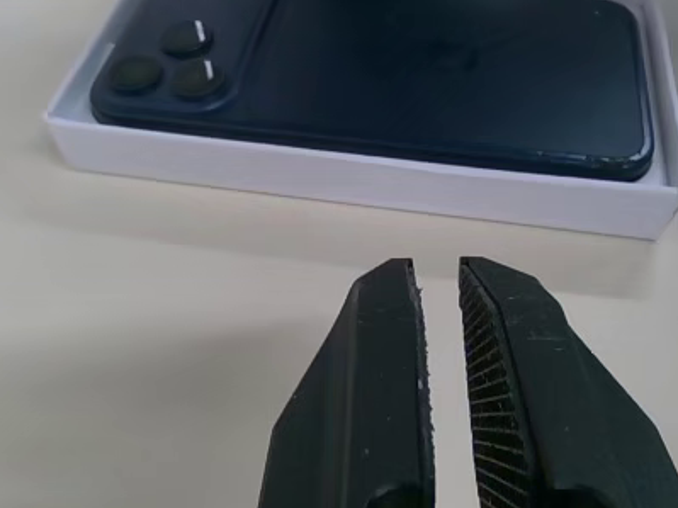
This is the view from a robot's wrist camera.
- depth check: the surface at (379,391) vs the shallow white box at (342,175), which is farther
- the shallow white box at (342,175)
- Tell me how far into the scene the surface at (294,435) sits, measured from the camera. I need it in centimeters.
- 6.6 cm
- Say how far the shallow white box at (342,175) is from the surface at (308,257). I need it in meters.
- 0.024 m
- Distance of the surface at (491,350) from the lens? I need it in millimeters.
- 76 mm
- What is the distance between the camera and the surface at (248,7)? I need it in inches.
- 8.6 in
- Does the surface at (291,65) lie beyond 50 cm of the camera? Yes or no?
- no
